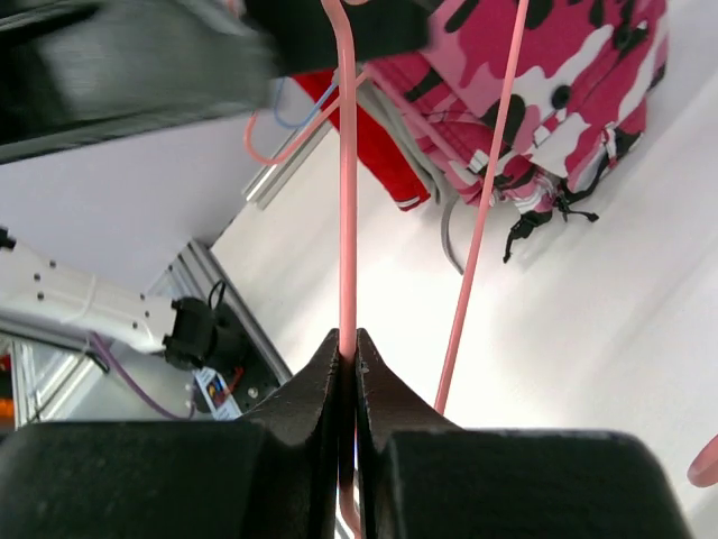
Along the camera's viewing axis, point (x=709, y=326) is 379 millimeters out.
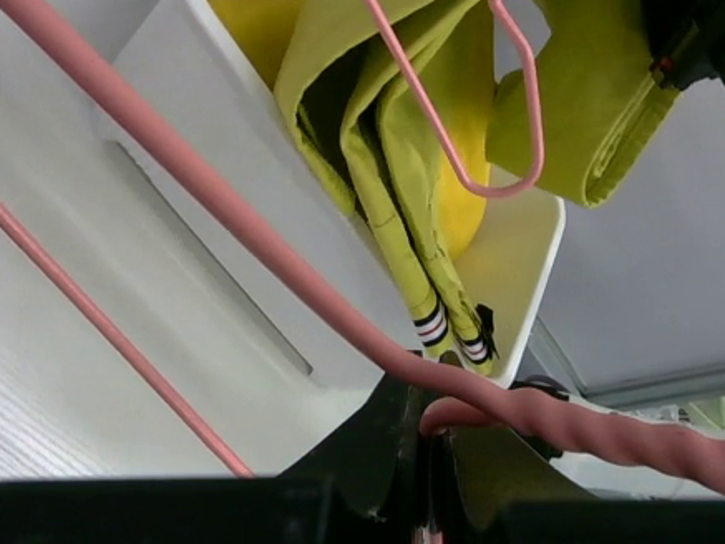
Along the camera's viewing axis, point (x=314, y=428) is 532 millimeters out.
